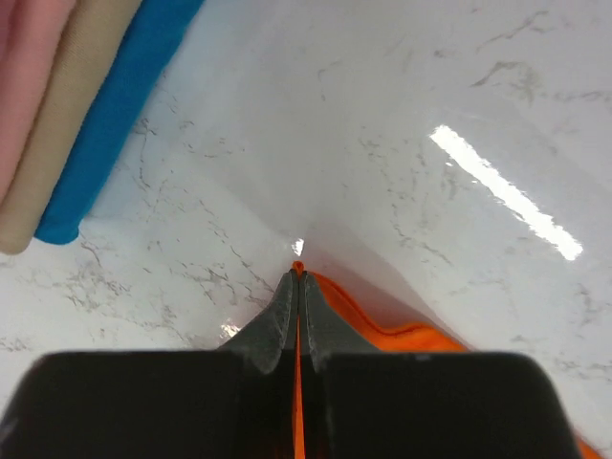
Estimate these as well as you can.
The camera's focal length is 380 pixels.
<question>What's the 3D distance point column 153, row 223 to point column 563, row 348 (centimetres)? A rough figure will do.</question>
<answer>approximately 19 centimeters</answer>
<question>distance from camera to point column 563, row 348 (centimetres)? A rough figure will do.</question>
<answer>approximately 16 centimeters</answer>
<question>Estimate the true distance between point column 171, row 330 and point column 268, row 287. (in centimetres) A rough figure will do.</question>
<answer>approximately 6 centimeters</answer>
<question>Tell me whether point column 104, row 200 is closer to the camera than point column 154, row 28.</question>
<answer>nope</answer>
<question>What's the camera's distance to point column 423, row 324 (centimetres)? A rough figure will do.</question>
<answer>approximately 16 centimeters</answer>
